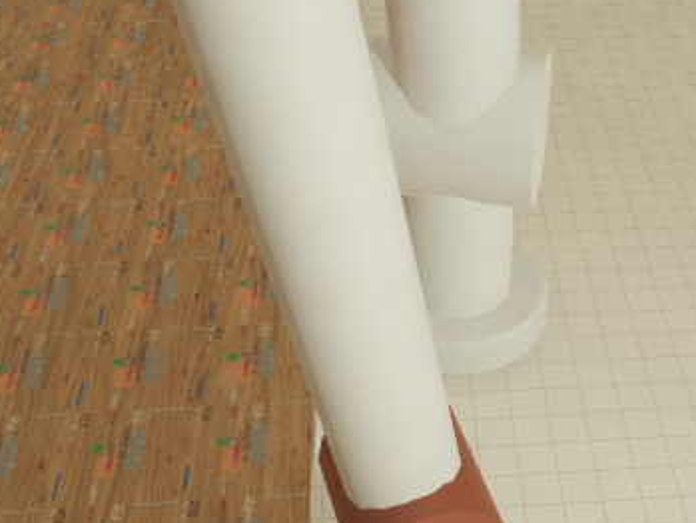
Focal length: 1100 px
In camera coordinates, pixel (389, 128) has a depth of 28.6 in.
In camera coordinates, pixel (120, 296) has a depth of 83.1 in.
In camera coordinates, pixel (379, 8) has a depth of 51.3 in.
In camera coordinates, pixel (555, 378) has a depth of 32.4 in.
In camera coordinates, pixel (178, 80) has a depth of 106.8 in.
